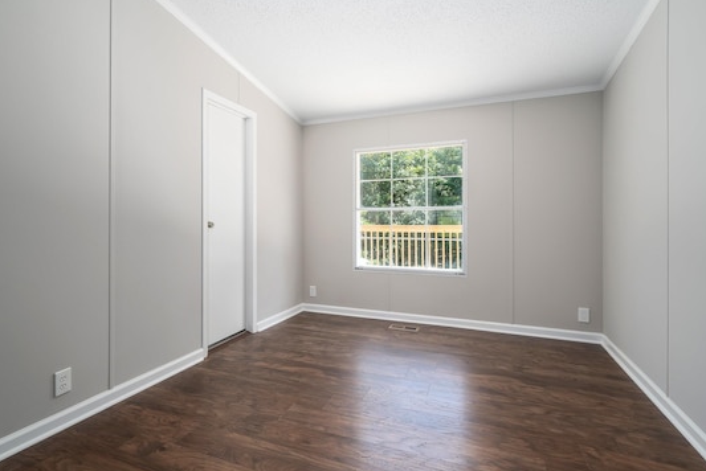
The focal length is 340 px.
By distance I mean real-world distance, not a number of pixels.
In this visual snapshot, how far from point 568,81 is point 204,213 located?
362cm

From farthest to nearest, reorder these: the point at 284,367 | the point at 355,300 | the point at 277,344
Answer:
the point at 355,300 > the point at 277,344 > the point at 284,367

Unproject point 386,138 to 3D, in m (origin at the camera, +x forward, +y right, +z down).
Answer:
(4.17, 0.39, -1.20)

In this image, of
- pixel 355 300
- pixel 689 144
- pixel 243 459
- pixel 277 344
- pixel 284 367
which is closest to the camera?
pixel 243 459

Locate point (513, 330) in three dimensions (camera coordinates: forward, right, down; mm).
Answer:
(3703, 1669, 998)

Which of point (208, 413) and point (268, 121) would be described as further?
point (268, 121)

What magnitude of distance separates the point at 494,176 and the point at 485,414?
2527mm

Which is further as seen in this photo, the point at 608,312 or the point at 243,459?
the point at 608,312

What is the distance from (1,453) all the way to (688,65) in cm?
392

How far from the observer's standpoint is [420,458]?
5.32 ft

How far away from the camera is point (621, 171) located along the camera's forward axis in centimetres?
291

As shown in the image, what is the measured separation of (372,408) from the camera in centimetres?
207

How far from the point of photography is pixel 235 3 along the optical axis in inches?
89.1

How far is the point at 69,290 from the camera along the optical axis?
1738 millimetres

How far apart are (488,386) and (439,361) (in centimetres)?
49

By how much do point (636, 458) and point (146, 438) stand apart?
2389 millimetres

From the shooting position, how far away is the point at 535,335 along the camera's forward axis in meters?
3.62

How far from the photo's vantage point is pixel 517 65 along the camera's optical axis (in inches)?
123

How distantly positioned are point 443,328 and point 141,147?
331 centimetres

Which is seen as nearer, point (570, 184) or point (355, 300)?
point (570, 184)

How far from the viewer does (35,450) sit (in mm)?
1543

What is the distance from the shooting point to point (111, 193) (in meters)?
1.95

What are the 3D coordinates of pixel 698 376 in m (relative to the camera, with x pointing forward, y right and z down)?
(1.82, 1.71, 0.70)
